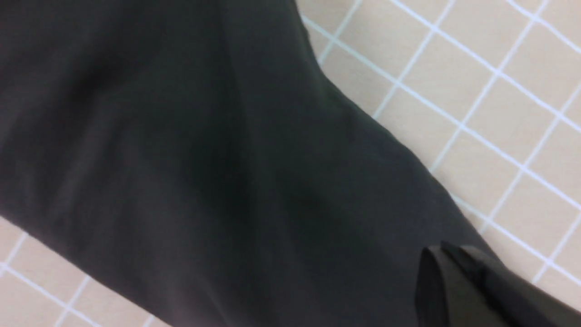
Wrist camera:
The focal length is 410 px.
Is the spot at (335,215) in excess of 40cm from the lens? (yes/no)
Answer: no
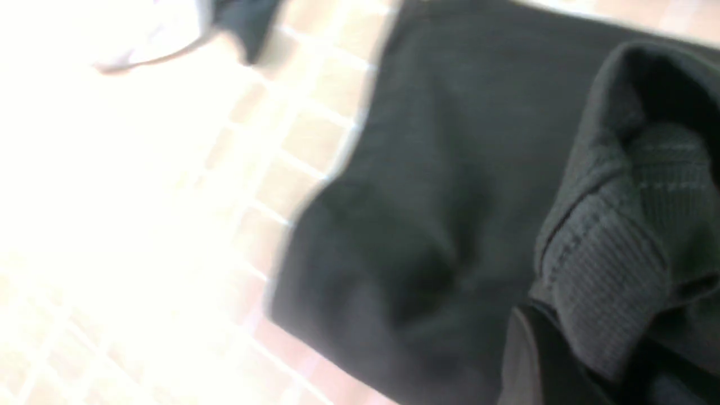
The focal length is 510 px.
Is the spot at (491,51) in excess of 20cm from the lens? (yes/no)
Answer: yes
